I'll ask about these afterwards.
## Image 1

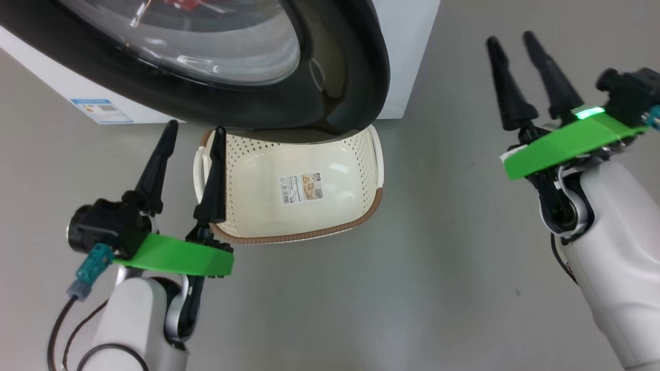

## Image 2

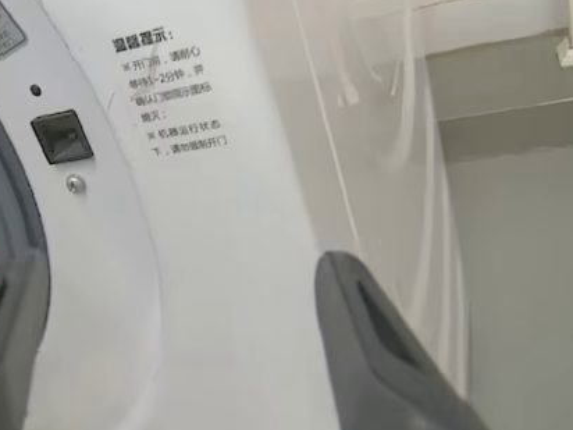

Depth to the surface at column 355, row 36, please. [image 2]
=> Roughly 0.334 metres from the viewpoint.
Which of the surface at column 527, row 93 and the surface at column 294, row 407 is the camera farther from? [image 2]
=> The farther one is the surface at column 527, row 93.
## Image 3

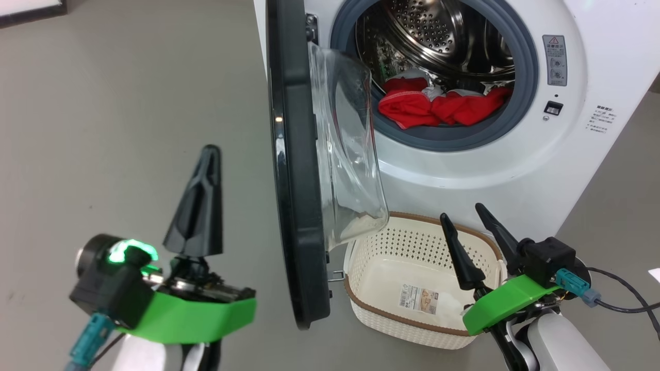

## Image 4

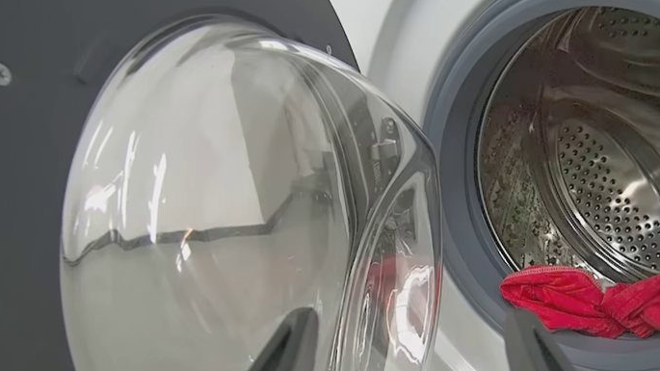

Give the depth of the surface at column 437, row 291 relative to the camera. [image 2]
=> That's 0.508 metres.
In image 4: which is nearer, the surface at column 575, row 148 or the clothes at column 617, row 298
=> The clothes at column 617, row 298, it seems.
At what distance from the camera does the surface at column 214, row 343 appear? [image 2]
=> I'd say 0.288 metres.
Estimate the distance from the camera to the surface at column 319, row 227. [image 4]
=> About 0.250 metres from the camera.
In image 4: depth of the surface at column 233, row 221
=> It's roughly 0.225 metres from the lens.
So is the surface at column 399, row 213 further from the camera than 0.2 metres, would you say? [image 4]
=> Yes
